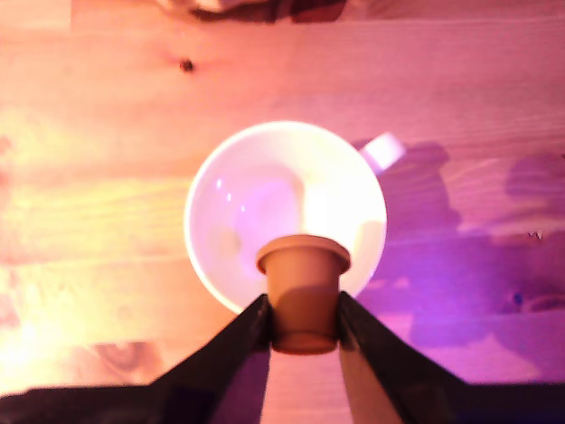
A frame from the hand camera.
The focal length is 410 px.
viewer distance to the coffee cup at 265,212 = 24 cm
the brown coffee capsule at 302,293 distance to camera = 11 cm
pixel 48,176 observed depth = 25 cm
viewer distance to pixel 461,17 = 27 cm
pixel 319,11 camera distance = 26 cm
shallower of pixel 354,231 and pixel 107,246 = pixel 354,231
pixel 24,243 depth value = 24 cm
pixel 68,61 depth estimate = 26 cm
